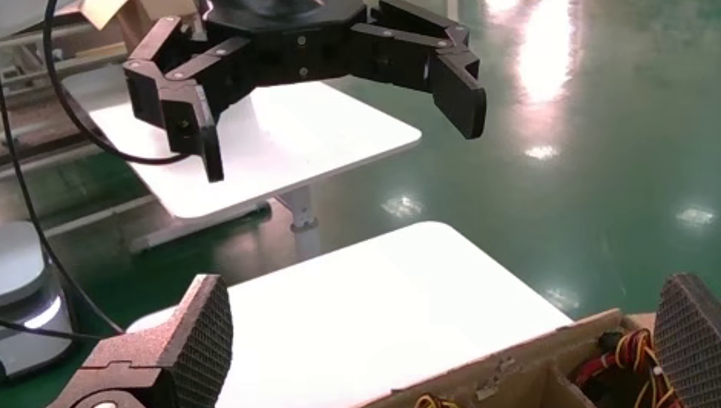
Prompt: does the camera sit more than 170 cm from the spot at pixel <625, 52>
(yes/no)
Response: Yes

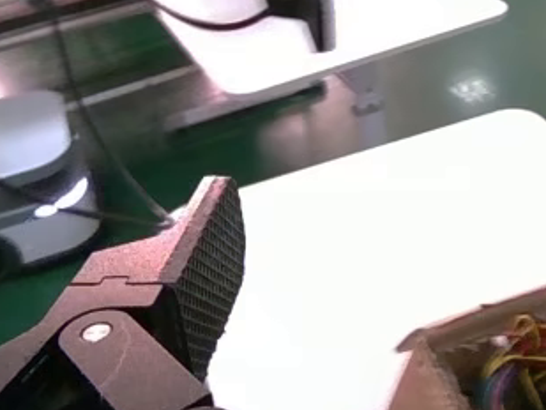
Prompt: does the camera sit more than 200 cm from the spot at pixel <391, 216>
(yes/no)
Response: No

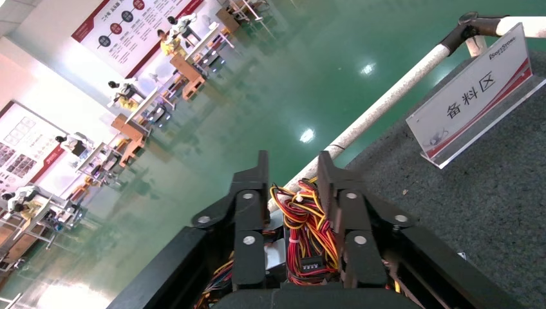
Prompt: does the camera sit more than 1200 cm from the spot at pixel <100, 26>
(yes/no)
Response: No

